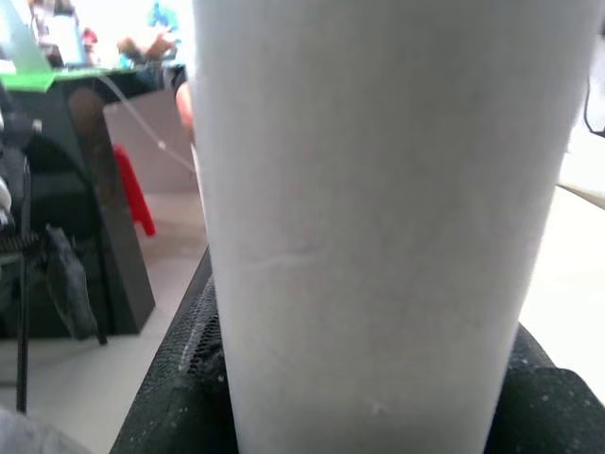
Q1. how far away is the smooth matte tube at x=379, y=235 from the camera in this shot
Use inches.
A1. about 1.9 in

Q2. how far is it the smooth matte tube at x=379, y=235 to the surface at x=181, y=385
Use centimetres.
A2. about 3.8 cm

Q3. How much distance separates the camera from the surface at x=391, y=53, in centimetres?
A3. about 4.1 cm

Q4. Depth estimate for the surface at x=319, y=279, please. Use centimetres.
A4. about 5.1 cm

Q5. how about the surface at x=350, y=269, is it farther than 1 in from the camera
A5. yep

